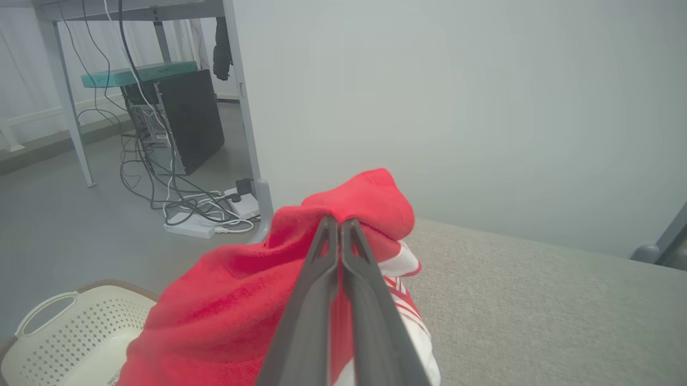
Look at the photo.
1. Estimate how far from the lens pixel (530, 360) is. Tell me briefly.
The z-distance from the camera to pixel (530, 360) is 205 millimeters.
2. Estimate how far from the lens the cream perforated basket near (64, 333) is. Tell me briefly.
The z-distance from the camera to the cream perforated basket near (64, 333) is 486 millimeters.
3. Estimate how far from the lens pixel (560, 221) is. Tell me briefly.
The z-distance from the camera to pixel (560, 221) is 570 millimeters.
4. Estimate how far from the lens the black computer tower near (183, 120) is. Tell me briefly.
The z-distance from the camera to the black computer tower near (183, 120) is 1218 millimeters.
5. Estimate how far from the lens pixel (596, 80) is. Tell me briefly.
The z-distance from the camera to pixel (596, 80) is 439 millimeters.
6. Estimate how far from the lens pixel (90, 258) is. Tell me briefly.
The z-distance from the camera to pixel (90, 258) is 836 millimeters.
